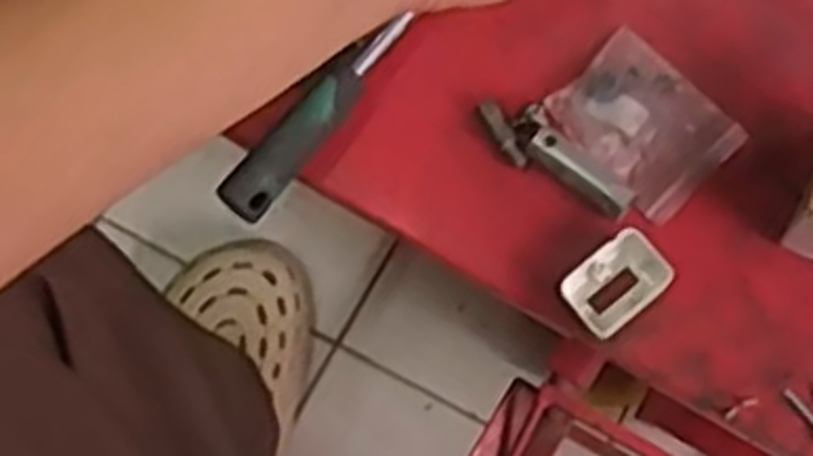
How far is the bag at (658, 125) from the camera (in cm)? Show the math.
Edge pixels: (587, 63), (703, 180)
True size: about 9.7 cm
Size in the image = sqrt((703 - 587)^2 + (180 - 63)^2) = 165 px
Focal length: about 1190 px
Distance = focal length * true size / size in the image = 1190 * 9.7 / 165 = 70.0 cm
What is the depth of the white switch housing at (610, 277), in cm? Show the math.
Edge pixels: (578, 320), (659, 250)
True size: about 6.0 cm
Size in the image = sqrt((659 - 578)^2 + (320 - 250)^2) = 107 px
Distance = focal length * true size / size in the image = 1190 * 6.0 / 107 = 66.7 cm
